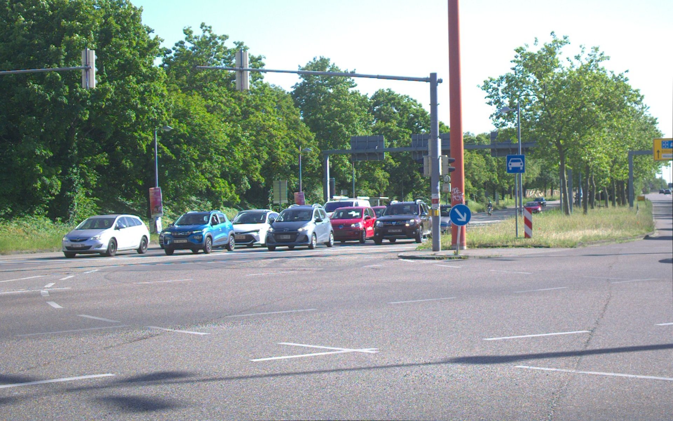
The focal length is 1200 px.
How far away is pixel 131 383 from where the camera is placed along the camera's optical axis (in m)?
9.79

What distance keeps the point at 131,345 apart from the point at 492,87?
203ft

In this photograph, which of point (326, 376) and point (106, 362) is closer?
point (326, 376)

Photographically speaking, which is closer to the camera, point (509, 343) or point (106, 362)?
point (106, 362)

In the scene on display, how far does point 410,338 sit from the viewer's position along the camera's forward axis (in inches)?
514

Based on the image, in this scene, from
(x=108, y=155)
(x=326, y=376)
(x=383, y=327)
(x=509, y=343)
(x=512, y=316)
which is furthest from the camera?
(x=108, y=155)

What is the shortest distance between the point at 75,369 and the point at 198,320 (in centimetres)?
458

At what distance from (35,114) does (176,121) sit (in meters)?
8.25

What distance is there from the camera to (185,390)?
31.3 ft

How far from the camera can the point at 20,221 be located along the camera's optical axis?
57293 millimetres

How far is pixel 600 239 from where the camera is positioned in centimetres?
4021

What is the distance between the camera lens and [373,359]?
11274 mm

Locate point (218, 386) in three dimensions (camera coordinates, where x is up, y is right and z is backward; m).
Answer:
(-1.44, -0.94, -9.67)

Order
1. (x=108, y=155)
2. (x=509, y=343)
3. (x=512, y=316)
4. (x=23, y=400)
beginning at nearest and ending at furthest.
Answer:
(x=23, y=400), (x=509, y=343), (x=512, y=316), (x=108, y=155)

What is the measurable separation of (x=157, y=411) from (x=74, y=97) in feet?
160

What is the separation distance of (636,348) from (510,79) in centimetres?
6124

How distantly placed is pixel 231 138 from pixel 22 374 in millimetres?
59442

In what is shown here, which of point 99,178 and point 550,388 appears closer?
point 550,388

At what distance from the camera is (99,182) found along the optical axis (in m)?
67.9

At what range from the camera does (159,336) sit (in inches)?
529

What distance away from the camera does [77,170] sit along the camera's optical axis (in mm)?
62004

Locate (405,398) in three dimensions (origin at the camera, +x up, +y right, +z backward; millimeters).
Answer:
(-1442, 538, -9106)

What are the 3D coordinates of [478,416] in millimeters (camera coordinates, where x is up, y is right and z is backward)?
(-1438, 993, -8277)
